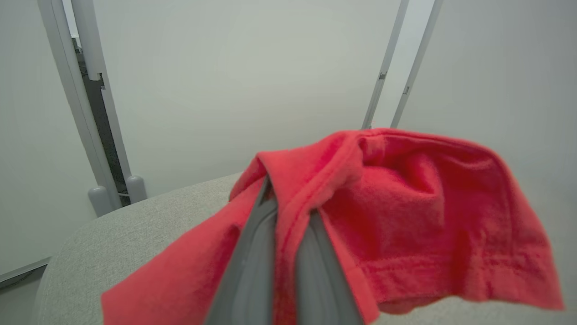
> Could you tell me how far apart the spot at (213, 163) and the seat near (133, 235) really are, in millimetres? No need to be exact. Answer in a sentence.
Measured point to point, the spot at (213, 163) and the seat near (133, 235) are 411 mm apart.
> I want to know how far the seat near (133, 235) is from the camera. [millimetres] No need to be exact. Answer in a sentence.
The distance from the camera to the seat near (133, 235) is 302 mm.
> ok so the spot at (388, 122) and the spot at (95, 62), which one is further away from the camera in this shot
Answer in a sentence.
Out of the spot at (388, 122) and the spot at (95, 62), the one further from the camera is the spot at (388, 122).
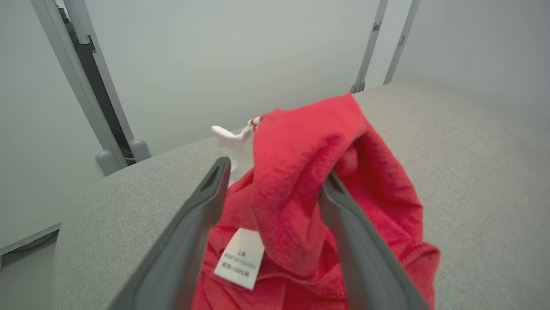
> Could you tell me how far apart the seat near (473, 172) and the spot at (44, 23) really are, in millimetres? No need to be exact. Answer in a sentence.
Measured point to point, the seat near (473, 172) and the spot at (44, 23) are 777 mm apart.
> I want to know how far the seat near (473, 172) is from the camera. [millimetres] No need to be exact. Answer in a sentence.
The distance from the camera to the seat near (473, 172) is 325 mm.
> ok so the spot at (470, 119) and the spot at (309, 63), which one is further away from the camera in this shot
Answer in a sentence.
Out of the spot at (470, 119) and the spot at (309, 63), the one further from the camera is the spot at (309, 63).
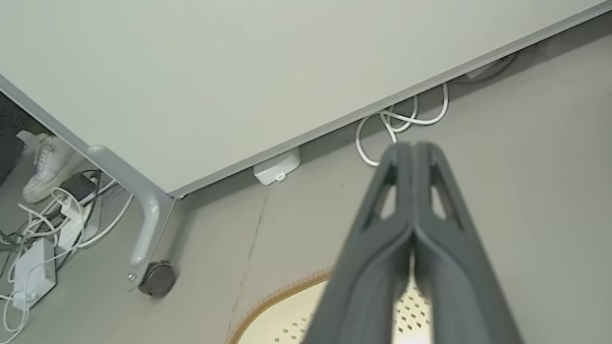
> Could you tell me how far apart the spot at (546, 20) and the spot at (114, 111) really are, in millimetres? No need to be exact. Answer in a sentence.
Measured point to point, the spot at (546, 20) and the spot at (114, 111) are 748 mm apart.
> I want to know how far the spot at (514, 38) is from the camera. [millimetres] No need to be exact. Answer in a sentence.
The distance from the camera to the spot at (514, 38) is 712 mm.
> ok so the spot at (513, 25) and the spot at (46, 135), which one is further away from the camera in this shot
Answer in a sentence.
Out of the spot at (513, 25) and the spot at (46, 135), the one further from the camera is the spot at (46, 135).
